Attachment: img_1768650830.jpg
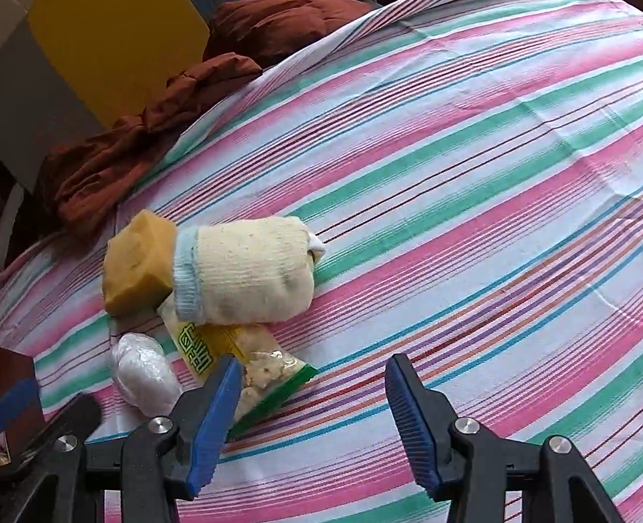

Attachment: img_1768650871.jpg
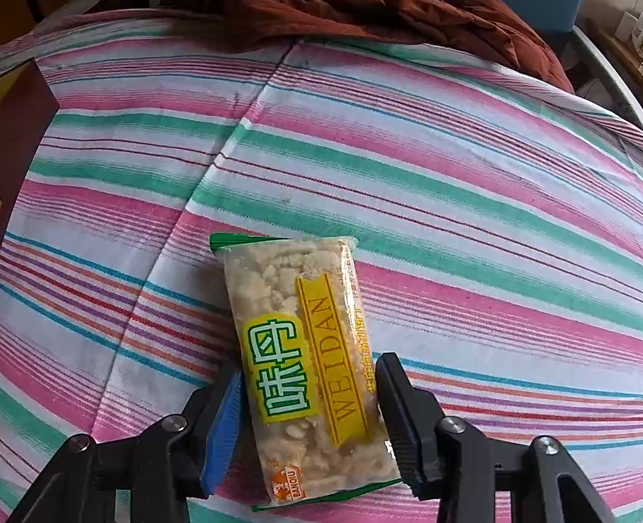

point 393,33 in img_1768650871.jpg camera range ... 22.4 centimetres
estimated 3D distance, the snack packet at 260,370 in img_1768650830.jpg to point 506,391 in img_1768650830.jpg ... 12.1 centimetres
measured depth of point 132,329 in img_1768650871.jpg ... 12.2 centimetres
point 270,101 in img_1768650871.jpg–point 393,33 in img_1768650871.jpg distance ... 13.0 centimetres
